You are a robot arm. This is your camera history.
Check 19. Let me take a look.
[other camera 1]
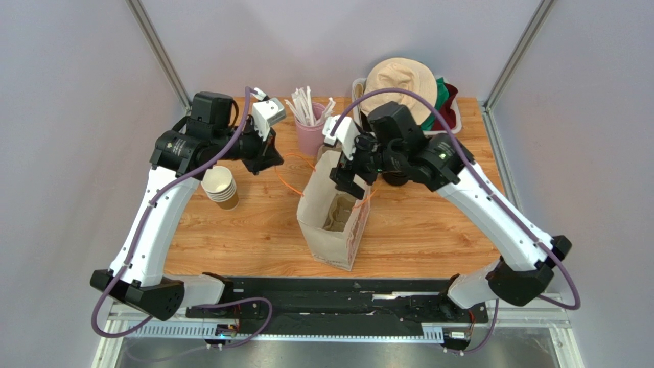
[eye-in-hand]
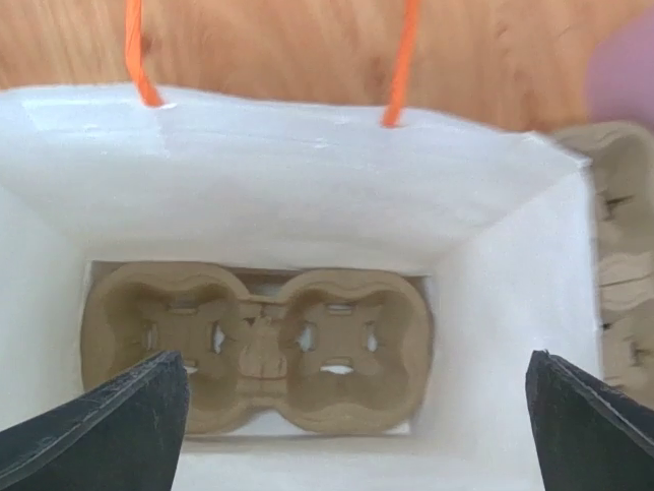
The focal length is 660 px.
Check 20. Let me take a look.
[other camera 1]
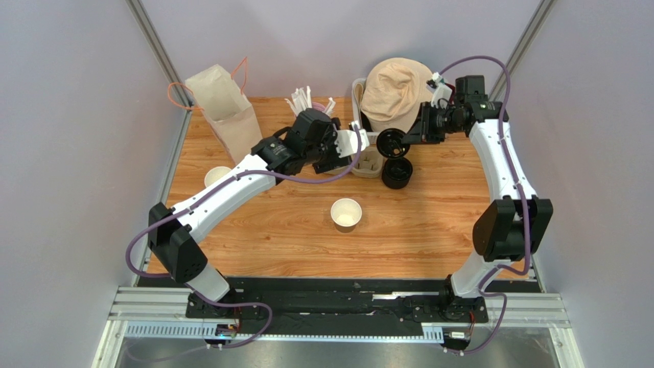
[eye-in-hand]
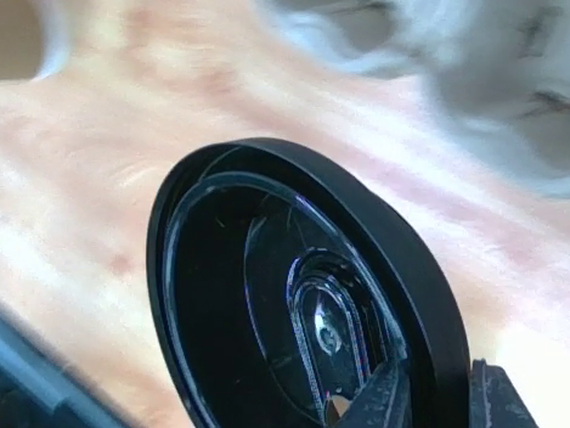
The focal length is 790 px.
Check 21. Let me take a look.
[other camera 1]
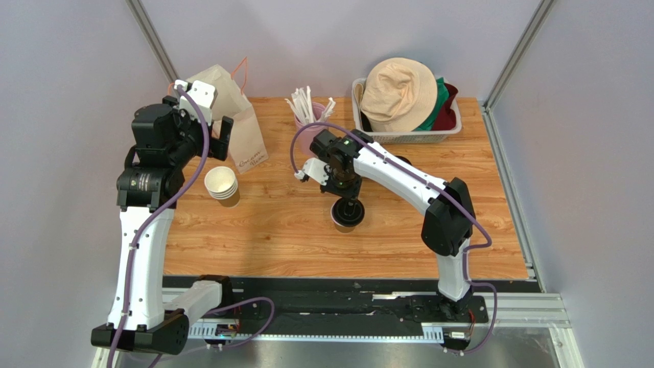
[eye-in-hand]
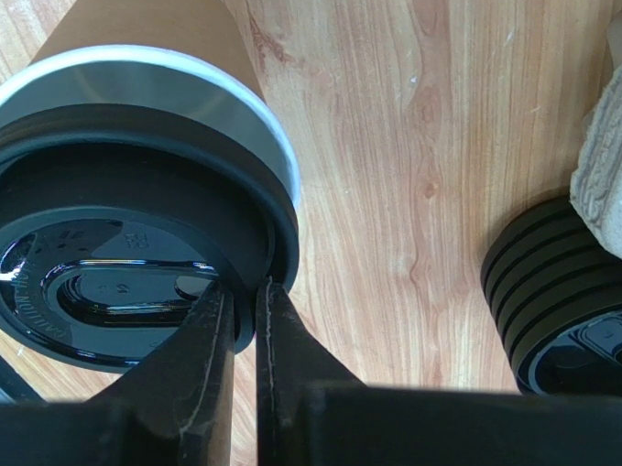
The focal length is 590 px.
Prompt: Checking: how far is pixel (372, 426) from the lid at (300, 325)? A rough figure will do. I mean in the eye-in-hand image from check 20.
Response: 7 centimeters

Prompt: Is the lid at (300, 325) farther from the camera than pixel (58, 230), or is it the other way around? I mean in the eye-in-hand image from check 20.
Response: pixel (58, 230)

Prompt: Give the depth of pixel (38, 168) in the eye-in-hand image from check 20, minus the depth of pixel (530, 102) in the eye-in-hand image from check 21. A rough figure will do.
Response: 41 centimeters

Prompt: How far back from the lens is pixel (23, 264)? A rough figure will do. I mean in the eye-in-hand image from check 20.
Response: 71 centimeters

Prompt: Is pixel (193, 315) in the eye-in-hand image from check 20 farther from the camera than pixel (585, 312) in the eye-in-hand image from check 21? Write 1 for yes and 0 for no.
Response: 0

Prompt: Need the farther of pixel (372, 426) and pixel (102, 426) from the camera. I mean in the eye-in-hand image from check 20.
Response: pixel (102, 426)

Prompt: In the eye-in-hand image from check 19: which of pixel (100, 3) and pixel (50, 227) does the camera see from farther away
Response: pixel (100, 3)

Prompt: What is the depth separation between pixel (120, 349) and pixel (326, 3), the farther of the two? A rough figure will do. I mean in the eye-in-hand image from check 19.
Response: 13 centimeters

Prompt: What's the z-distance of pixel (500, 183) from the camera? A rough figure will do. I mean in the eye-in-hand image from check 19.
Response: 26 centimeters

